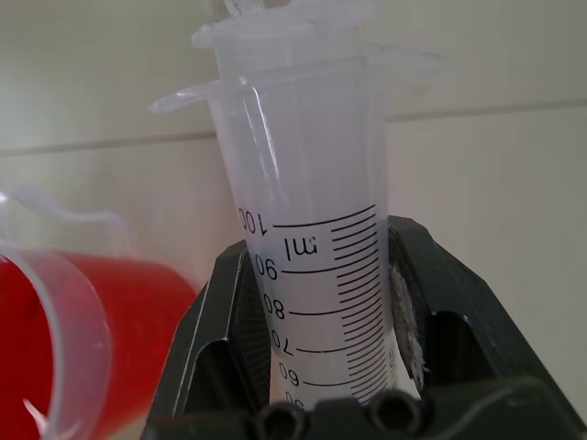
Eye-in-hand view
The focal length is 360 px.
What's the camera's distance to point column 111, row 319, in inches? A rough figure will do. Leave out the unit.
5
Could you estimate how far point column 304, row 269 is from the camera, in inches? A rough figure will do. Leave out the unit.
3
What's the camera depth reading for point column 240, row 84, in inches? A rough figure will do. Leave out the unit.
3
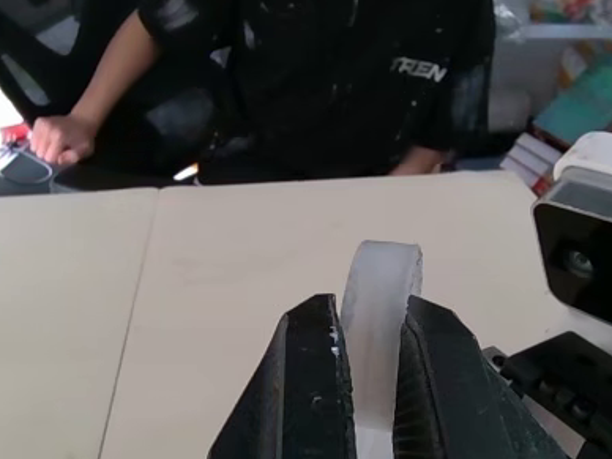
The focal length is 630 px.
What's the camera's distance to point column 169, row 30, in inches? A rough figure will do. Leave out the unit.
36
Could you estimate how far point column 414, row 147 is from the camera, in inches? A rough figure will do. Leave out the unit.
38
What's the camera depth reading for point column 344, row 317, in inches? A rough figure will do. Leave out the unit.
4
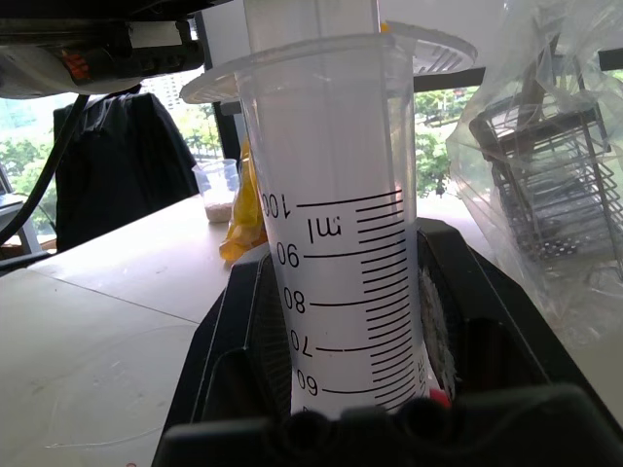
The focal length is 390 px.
What's the camera's distance to point column 514, row 257, in inches? A rough figure will do. Leave out the unit.
12
Could you estimate how far point column 359, row 206 is from the camera, in inches? A rough figure will do. Leave out the unit.
3
What's the camera depth reading for point column 222, row 192, in inches? A rough figure will do. Leave out the unit.
24
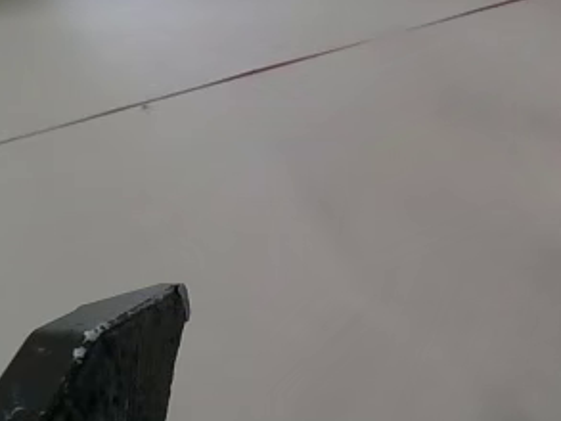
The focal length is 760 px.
What's the camera's distance to point column 311, row 366, in inches? A rough figure will do. Leave out the unit.
6
Could you estimate how far point column 517, row 282 is from the camera, in inches? A rough figure will do. Leave out the unit.
7
What's the camera depth reading for point column 165, row 54, in inches? A rough figure will do. Leave out the unit.
11
